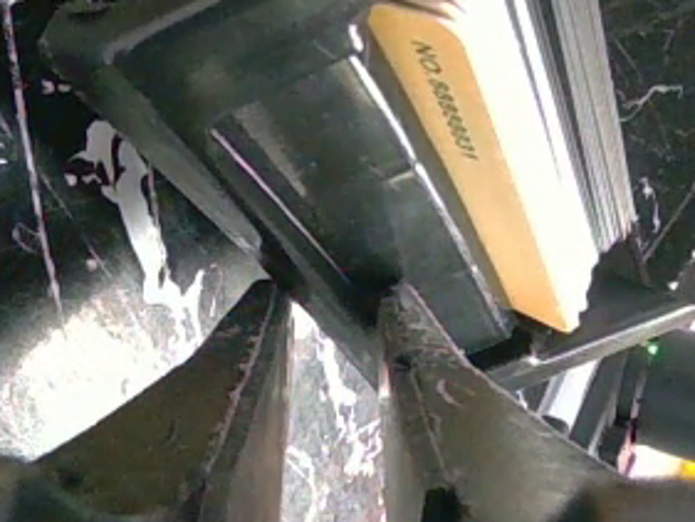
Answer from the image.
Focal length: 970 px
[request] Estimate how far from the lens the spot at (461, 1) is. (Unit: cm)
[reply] 10.8 centimetres
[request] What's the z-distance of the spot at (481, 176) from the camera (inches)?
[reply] 5.3 inches
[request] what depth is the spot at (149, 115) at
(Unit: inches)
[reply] 4.0 inches
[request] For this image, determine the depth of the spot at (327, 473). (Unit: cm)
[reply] 22.7 centimetres
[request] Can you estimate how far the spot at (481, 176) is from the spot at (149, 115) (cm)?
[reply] 5.2 centimetres
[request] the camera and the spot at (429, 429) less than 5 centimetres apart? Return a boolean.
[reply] False
